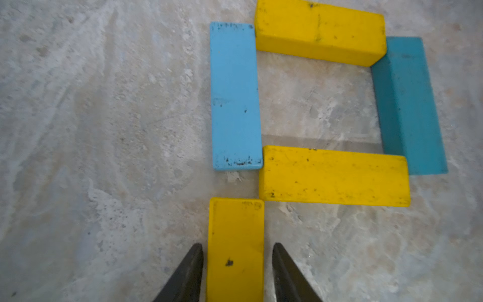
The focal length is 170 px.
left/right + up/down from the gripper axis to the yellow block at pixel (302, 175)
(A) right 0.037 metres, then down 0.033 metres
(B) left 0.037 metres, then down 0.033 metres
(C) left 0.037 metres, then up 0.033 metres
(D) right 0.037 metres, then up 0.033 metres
D
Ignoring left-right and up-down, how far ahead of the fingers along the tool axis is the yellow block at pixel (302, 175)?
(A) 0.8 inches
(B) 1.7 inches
A
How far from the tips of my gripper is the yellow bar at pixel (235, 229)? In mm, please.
14 millimetres
